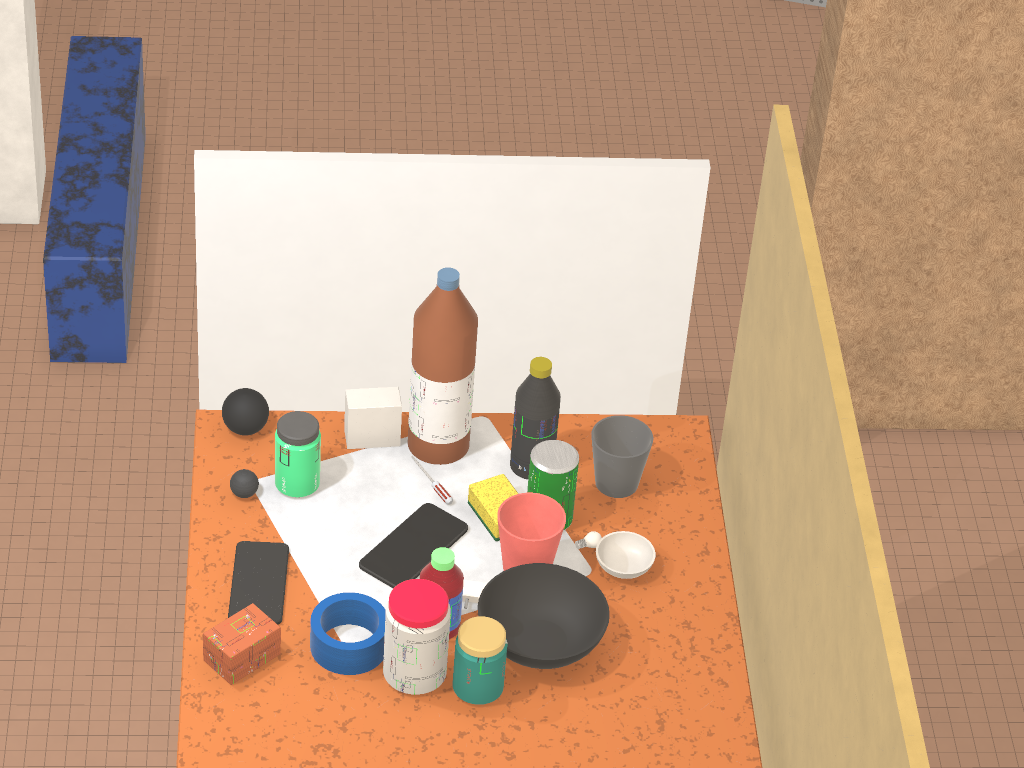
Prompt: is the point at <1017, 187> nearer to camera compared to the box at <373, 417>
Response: no

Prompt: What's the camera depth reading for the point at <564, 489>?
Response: 3.64 m

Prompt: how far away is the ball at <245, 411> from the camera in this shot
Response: 3.75 m

